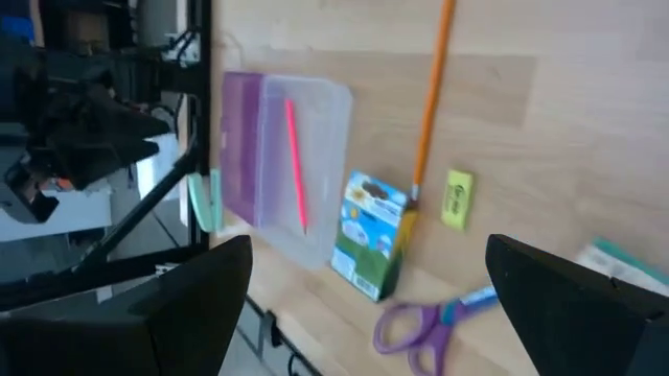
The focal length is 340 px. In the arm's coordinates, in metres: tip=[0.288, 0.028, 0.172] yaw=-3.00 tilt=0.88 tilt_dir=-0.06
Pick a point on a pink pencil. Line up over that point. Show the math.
Pink pencil: at (289, 102)
Going straight down, the gripper lands at: (561, 182)
Gap right in the picture ≈ -0.311 m
Gap up in the picture ≈ 0.062 m
Picture right, in the arm's axes = (cos(yaw), sin(yaw)) = (cos(-3.00), sin(-3.00)) = (-0.990, -0.141)
Picture up, in the arm's axes = (-sin(yaw), cos(yaw)) = (0.141, -0.990)
Move = gap right × picture right + gap up × picture up = -0.311 × (-0.990, -0.141) + 0.062 × (0.141, -0.990) = (0.317, -0.018) m
Target = tip + move = (0.288, 0.028) + (0.317, -0.018) = (0.605, 0.010) m
Length of the move = √(0.317² + (-0.018)²) = 0.318 m
Lined up already (within 0.02 m)? 0.318 ≥ 0.02, so no
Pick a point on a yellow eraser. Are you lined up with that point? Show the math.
Yellow eraser: at (461, 179)
Going straight down, the gripper lands at: (561, 182)
Gap right in the picture ≈ -0.069 m
Gap up in the picture ≈ -0.006 m
Picture right, in the arm's axes = (cos(yaw), sin(yaw)) = (cos(-3.00), sin(-3.00)) = (-0.990, -0.141)
Picture up, in the arm's axes = (-sin(yaw), cos(yaw)) = (0.141, -0.990)
Move = gap right × picture right + gap up × picture up = -0.069 × (-0.990, -0.141) + (-0.006) × (0.141, -0.990) = (0.067, 0.016) m
Target = tip + move = (0.288, 0.028) + (0.067, 0.016) = (0.355, 0.044) m
Length of the move = √(0.067² + 0.016²) = 0.069 m
Lined up (within 0.02 m)? 0.069 ≥ 0.02, so no
